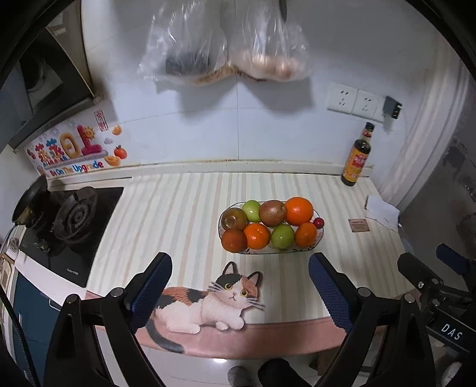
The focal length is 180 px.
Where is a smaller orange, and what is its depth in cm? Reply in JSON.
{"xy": [258, 237], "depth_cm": 40.6}
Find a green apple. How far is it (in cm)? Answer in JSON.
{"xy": [283, 234], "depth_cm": 40.5}
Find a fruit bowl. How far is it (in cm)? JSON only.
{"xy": [270, 249], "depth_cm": 42.8}
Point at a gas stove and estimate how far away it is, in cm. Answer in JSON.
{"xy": [85, 207], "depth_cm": 50.0}
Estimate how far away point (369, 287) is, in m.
0.347
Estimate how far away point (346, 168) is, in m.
0.556
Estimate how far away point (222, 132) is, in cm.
52.2
